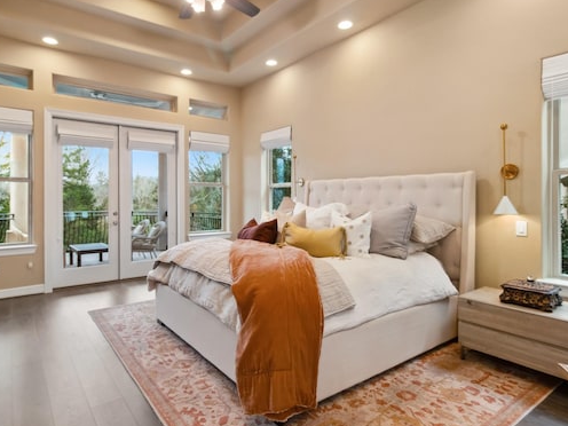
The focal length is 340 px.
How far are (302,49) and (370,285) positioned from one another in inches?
136

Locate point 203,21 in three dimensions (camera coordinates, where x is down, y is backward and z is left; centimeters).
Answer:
(-266, -456, 113)

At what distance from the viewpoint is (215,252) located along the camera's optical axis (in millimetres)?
2531

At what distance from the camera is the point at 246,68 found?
16.6ft

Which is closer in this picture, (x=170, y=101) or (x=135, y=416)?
(x=135, y=416)

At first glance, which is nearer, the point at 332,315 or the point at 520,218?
the point at 332,315

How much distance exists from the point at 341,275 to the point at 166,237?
3.93 m

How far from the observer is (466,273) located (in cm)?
304

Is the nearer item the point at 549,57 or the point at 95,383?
the point at 95,383

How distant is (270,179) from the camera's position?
5622mm

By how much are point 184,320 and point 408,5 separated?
12.3 feet

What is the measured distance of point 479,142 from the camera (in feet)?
10.2

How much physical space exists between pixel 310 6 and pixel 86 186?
12.4 ft

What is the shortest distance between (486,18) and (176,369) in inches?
150

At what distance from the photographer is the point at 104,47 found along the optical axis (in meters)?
4.19

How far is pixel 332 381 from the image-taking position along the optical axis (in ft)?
6.65

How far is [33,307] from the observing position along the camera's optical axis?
3608 mm

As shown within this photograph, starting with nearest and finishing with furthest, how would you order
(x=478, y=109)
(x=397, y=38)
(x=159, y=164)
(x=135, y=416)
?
(x=135, y=416) < (x=478, y=109) < (x=397, y=38) < (x=159, y=164)

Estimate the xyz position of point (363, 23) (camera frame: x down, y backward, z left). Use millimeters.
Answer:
(-2138, -3845, -883)

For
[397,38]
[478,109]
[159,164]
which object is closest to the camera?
[478,109]

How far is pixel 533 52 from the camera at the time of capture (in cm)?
278

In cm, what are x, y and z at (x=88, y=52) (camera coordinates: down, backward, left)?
(-217, -433, 265)

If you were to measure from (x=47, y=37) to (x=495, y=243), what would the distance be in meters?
5.34
